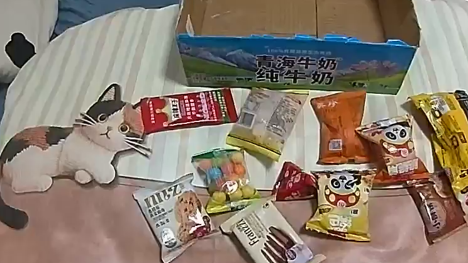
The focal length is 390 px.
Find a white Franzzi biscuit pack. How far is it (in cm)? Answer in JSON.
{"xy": [275, 246], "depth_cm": 50.5}
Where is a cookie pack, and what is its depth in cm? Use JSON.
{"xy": [177, 217], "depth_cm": 51.5}
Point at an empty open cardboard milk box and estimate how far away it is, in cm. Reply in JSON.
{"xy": [297, 16], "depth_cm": 66.0}
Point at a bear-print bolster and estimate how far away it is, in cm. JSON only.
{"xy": [7, 16], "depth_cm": 93.8}
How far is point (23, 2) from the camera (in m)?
1.006
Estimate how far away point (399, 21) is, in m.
0.575
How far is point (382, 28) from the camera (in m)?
0.637
